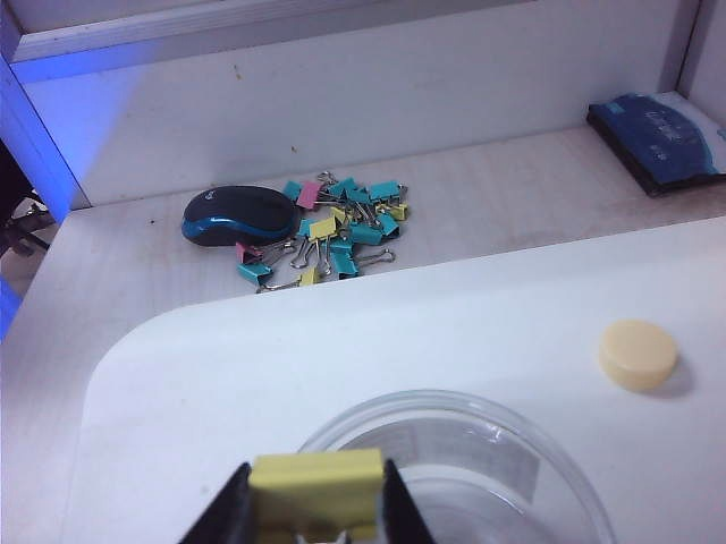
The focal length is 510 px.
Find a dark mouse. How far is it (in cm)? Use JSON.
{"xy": [239, 213], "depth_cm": 42.6}
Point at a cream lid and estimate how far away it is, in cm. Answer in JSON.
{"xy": [639, 356], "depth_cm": 23.6}
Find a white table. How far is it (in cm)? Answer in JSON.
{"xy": [342, 339], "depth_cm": 28.0}
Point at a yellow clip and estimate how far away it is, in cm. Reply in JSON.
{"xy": [318, 481], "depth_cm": 9.5}
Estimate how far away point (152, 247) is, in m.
0.459
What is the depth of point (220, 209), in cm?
42.8
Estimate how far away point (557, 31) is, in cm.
44.8
